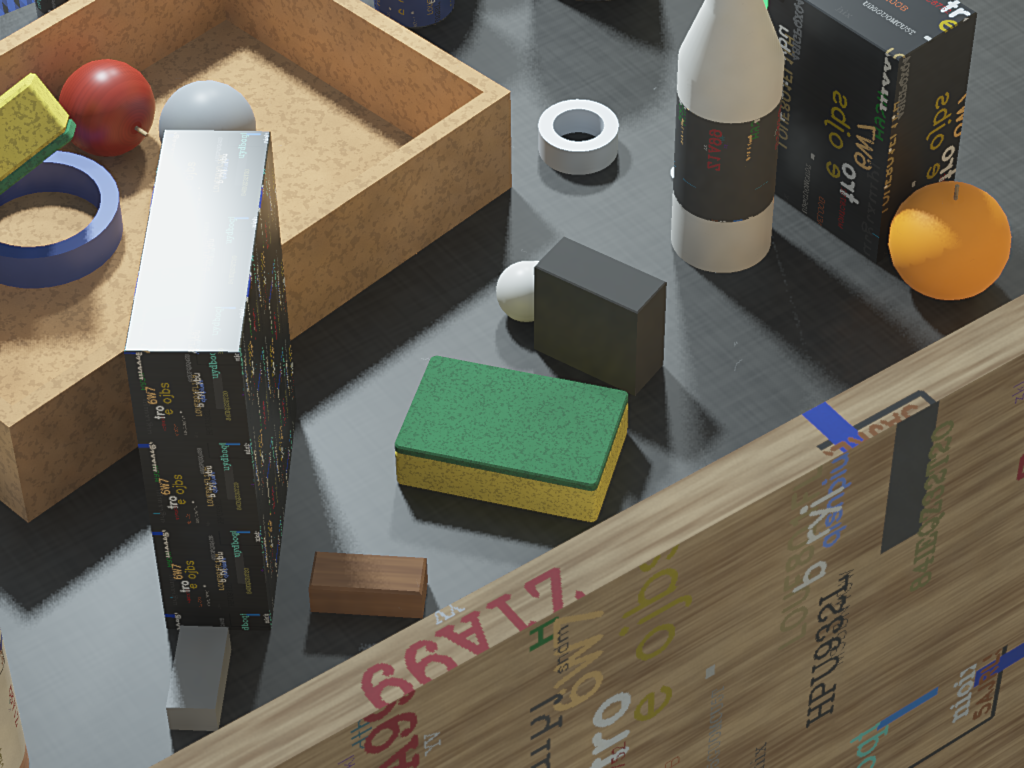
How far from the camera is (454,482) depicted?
151.1cm

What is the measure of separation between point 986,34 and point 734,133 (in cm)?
30.8

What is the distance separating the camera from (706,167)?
159.0 cm

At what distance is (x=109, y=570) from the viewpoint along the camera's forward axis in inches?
58.46

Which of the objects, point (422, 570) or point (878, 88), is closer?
point (422, 570)

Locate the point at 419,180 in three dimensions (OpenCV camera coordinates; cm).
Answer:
(-5.4, -11.9, 162.3)

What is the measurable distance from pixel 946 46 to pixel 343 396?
0.394 m

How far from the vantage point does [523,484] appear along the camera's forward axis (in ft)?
4.911

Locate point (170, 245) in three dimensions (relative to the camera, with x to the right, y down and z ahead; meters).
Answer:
(-0.168, -0.068, 1.361)

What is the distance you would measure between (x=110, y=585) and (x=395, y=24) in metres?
0.417

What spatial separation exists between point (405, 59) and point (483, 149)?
81 millimetres

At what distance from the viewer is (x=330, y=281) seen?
1.608m

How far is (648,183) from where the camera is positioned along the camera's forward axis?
5.583 ft

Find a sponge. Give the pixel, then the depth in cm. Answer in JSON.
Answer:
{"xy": [512, 438], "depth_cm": 150.7}

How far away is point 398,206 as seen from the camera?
63.81 inches

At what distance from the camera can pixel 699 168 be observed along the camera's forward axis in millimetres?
1594

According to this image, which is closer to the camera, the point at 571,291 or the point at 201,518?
the point at 201,518

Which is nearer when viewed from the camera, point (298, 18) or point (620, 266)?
point (620, 266)
